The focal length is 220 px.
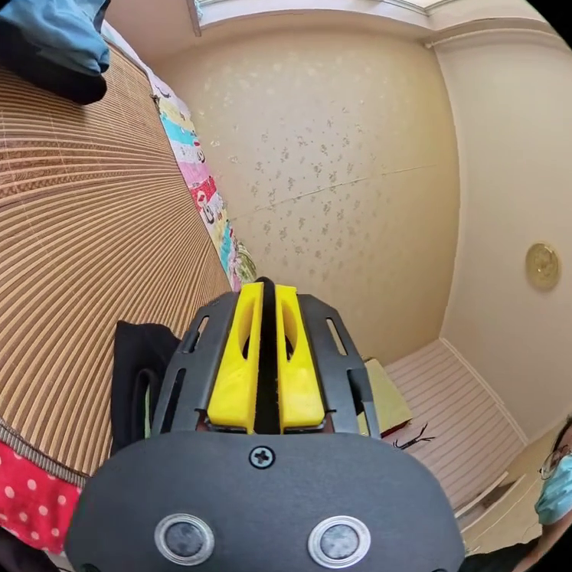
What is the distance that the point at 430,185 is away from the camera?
170.3cm

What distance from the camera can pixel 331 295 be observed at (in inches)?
80.32

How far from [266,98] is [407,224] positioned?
1.630 m

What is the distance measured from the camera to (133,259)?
318 mm

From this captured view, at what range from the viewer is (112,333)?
221mm

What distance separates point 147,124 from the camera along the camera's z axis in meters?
0.470

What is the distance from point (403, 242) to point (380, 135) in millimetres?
1011

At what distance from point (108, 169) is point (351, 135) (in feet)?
5.614

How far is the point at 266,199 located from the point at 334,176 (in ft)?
1.864

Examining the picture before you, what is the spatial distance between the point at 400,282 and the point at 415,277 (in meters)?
0.207

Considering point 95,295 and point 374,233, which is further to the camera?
point 374,233

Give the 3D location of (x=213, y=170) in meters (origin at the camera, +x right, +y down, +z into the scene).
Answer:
(-0.509, -0.829, 1.362)

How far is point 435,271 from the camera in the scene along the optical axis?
2.185m

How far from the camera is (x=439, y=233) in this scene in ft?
6.430

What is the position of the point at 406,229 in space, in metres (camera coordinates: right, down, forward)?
(1.171, -0.544, 1.870)

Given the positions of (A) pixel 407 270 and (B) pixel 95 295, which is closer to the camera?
(B) pixel 95 295

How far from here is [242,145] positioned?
4.353 feet

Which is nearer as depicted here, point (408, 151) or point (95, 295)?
point (95, 295)

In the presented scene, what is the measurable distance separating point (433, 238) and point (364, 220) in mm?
922

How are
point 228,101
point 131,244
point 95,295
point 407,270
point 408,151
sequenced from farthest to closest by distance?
point 407,270
point 408,151
point 228,101
point 131,244
point 95,295

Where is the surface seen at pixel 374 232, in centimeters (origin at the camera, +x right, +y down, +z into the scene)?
(80.0, -47.9, 182.4)

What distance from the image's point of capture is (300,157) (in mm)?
1442

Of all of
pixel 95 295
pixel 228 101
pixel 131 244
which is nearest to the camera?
pixel 95 295
